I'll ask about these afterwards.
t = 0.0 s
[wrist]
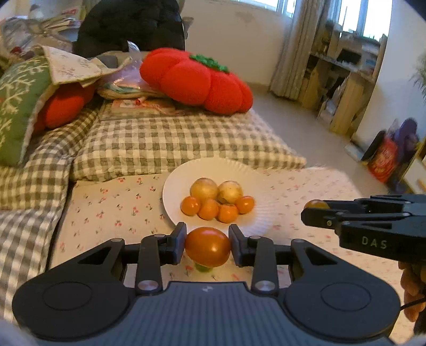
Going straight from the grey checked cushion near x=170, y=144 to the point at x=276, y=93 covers 222.5 centimeters.
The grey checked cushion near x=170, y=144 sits 43.7 centimeters from the camera.
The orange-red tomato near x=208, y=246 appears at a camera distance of 13.0 centimeters.
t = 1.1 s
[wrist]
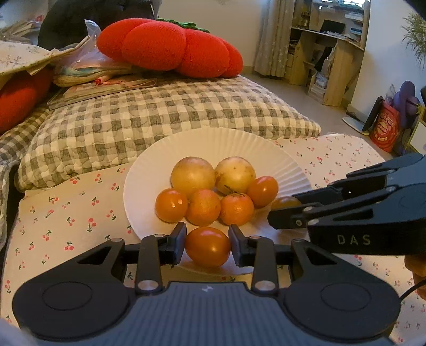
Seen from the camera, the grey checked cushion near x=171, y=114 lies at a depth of 29.7 centimeters.
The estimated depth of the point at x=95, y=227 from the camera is 21.1 centimeters.
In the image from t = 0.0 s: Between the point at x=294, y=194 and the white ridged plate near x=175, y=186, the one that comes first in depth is the white ridged plate near x=175, y=186.
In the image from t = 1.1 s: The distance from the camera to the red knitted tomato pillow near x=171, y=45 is 30.6 centimeters.
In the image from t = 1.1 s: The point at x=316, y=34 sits 148.6 centimeters from the camera.
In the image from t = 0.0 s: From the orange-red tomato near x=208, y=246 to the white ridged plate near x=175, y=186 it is 25.6 centimeters.
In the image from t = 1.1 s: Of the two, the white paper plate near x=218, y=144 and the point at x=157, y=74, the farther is the point at x=157, y=74.
